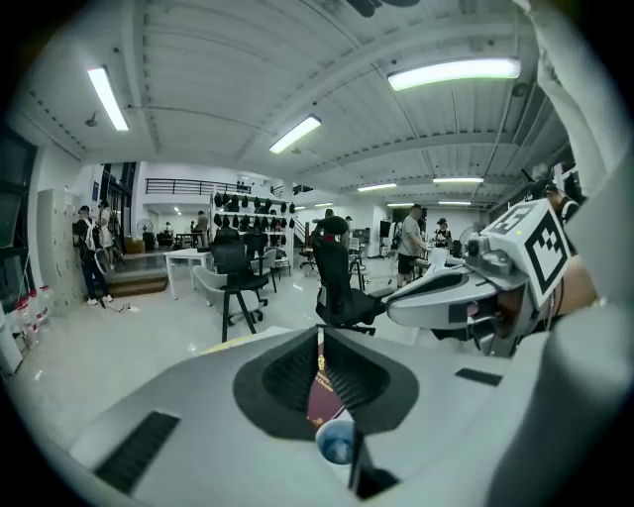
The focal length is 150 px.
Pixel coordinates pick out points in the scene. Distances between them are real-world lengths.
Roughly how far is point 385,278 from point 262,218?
3273 millimetres

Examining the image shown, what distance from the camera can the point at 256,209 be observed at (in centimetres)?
312.3

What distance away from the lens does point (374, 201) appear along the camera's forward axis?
4640 millimetres

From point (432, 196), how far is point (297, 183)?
469.4cm

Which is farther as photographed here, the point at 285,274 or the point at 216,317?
the point at 285,274

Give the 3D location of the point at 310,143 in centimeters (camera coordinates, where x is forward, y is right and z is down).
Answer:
(252.9, -10.6, -220.9)

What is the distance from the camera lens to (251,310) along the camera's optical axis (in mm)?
1134

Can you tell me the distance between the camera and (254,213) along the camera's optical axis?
10.203ft

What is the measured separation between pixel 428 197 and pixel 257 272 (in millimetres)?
5890

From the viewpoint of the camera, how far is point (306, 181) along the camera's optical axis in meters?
4.204

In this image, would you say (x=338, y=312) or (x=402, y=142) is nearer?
(x=338, y=312)

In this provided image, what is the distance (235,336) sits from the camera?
1.332 m

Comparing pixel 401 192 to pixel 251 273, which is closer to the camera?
pixel 251 273

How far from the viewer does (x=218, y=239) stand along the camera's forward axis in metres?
1.824

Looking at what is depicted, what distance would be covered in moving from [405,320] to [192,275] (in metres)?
3.149

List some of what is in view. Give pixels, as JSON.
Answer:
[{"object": "cup", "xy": [338, 442]}, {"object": "booklet", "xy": [323, 395]}]

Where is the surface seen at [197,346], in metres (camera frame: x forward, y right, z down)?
(1.080, -1.140, 0.880)

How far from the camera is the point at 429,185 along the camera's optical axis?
3.706 meters
